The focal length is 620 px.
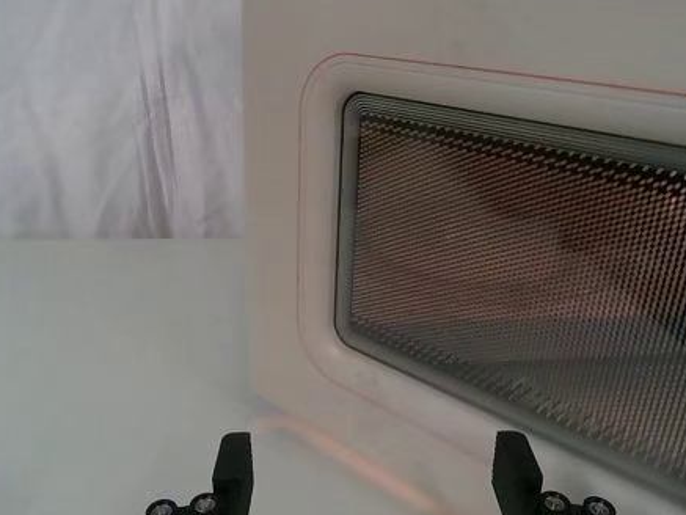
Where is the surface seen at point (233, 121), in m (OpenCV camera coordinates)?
(-0.117, -0.145, 0.658)

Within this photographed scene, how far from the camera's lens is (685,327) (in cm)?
21.5

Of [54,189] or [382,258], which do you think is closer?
[382,258]

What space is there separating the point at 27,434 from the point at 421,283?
0.258 m

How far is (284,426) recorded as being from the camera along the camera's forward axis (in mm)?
377

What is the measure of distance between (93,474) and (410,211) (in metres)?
0.229

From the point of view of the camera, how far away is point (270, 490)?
33.1 cm

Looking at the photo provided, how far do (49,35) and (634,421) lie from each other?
61.4 centimetres

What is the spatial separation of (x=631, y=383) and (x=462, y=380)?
0.230 feet

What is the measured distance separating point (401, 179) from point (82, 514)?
0.233m

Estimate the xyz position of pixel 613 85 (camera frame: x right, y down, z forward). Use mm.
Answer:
(85, -54, 195)

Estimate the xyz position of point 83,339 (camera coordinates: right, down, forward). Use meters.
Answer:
(-0.191, 0.061, 0.457)

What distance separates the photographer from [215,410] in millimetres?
392

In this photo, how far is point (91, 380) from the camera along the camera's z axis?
41.5 centimetres

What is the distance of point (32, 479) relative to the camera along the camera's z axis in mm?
336

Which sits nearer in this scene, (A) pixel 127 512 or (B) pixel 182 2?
(A) pixel 127 512

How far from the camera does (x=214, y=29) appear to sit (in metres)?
0.619

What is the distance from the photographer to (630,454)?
0.238m

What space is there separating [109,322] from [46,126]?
27.8cm

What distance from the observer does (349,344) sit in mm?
310

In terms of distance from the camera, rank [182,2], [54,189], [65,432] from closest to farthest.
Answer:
[65,432]
[182,2]
[54,189]

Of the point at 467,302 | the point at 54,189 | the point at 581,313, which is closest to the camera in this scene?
the point at 581,313
